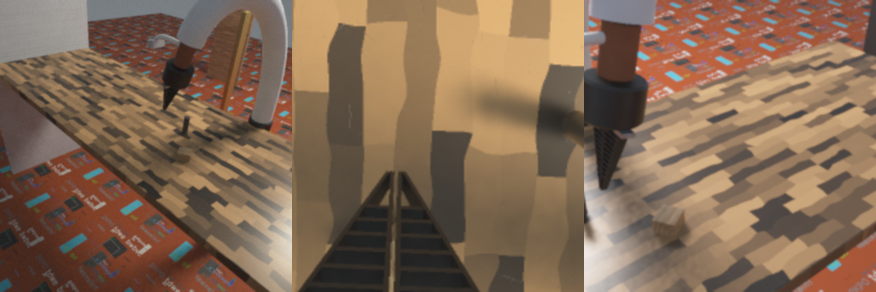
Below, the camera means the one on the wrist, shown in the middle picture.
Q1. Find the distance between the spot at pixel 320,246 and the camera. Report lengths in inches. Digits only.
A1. 12.9

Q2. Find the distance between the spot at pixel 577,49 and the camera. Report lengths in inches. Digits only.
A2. 11.9

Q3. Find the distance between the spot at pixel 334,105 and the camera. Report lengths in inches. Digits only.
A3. 11.9

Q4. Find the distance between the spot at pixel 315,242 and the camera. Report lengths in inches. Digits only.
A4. 12.9

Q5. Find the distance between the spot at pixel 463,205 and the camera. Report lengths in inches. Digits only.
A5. 12.9

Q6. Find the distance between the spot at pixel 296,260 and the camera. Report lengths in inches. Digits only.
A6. 13.0

